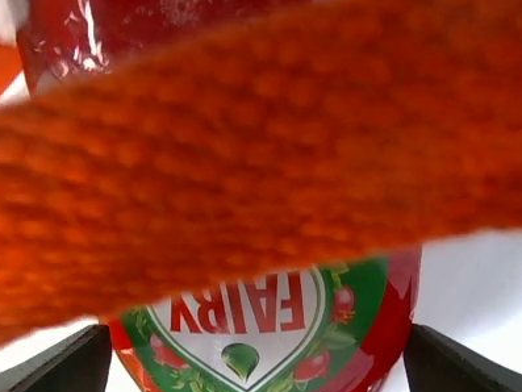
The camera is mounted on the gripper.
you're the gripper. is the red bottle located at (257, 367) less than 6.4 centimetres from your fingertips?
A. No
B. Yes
B

